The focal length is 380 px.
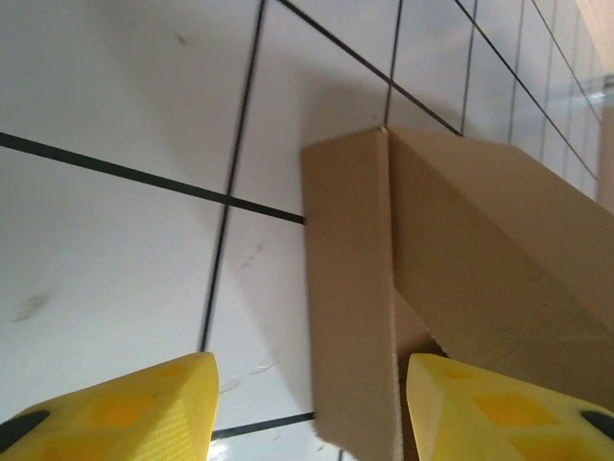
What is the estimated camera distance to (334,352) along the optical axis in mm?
187

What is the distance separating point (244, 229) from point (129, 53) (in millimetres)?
80

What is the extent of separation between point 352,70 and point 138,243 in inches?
5.94

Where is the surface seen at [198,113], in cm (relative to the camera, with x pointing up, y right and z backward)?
(4.8, -4.3, -15.3)

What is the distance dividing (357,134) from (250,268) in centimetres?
7.5

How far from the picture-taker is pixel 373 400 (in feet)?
0.56

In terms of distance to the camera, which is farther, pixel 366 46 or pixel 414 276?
pixel 366 46

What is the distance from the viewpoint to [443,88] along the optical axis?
0.28 m

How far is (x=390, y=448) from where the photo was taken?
166mm

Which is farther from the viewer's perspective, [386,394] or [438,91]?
[438,91]

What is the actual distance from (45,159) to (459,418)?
0.435 feet

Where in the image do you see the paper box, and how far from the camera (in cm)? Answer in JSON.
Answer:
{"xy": [353, 307], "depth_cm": 17.5}

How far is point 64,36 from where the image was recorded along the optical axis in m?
0.12

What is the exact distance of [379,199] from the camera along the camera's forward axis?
16.0 cm

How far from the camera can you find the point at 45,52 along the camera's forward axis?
0.386 ft

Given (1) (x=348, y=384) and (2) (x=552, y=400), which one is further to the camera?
(1) (x=348, y=384)

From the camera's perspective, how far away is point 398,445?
0.540 feet

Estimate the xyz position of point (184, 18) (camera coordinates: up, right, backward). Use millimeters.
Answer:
(84, -47, -147)
